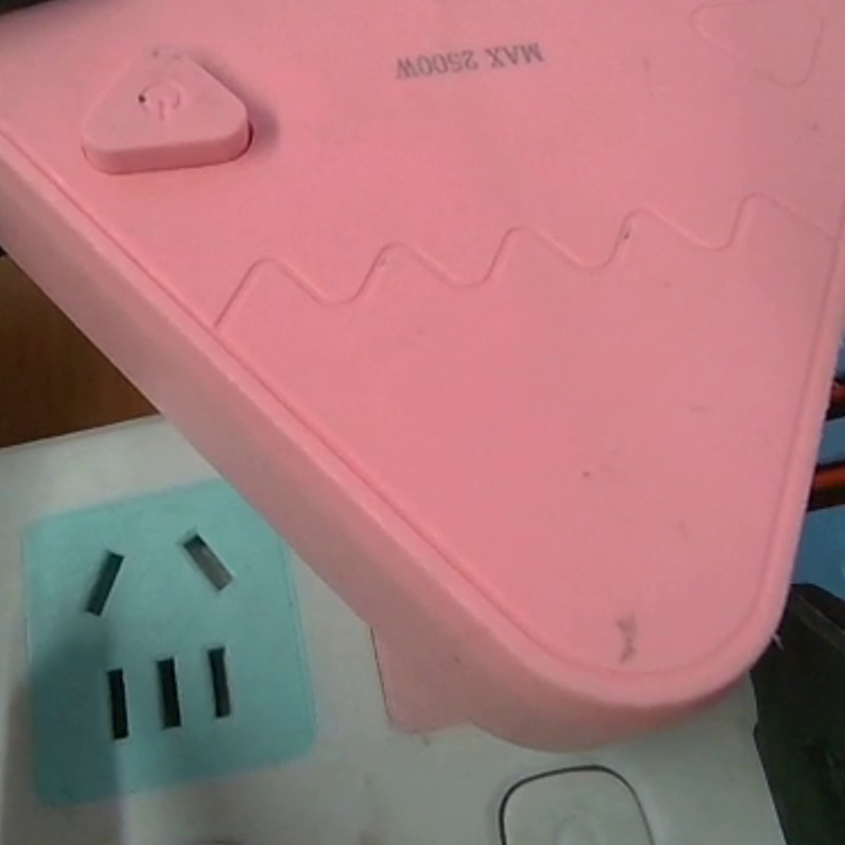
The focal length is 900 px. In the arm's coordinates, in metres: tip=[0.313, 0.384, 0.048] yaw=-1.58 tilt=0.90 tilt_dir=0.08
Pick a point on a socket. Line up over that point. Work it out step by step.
Socket: at (169, 662)
Spot straight below the gripper: (346, 637)
Offset right in the image ≈ -0.023 m
Offset up in the image ≈ -0.001 m
Image right, in the arm's axes = (cos(yaw), sin(yaw)) = (cos(-1.58), sin(-1.58)) = (-0.009, -1.000)
Image up, in the arm's axes = (-sin(yaw), cos(yaw)) = (1.000, -0.009)
Move = offset right * image right + offset up * image up = -0.023 * (-0.009, -1.000) + (-0.001) * (1.000, -0.009) = (-0.001, 0.023) m
Goal = tip + move = (0.313, 0.384) + (-0.001, 0.023) = (0.312, 0.407) m
Distance to move = sqrt((-0.001)^2 + 0.023^2) = 0.023 m
Lined up to begin with (within 0.02 m)? 0.023 >= 0.02, so no
